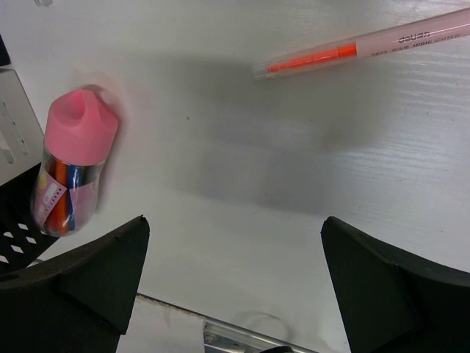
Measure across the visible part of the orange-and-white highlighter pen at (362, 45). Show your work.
Real size ~ 1.0 cm
Opposite edges: (360, 36), (366, 57)
Apparent size = sqrt((366 - 360)**2 + (57 - 36)**2) = 22 px
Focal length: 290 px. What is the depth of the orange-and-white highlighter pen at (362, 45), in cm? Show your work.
Depth = focal length * real size / apparent size = 290 * 1.0 / 22 = 13.2 cm
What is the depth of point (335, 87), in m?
0.154
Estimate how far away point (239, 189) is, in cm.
21.3
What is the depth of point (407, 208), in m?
0.180
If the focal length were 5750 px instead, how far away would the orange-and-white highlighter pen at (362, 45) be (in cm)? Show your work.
Depth = focal length * real size / apparent size = 5750 * 1.0 / 22 = 261.4 cm
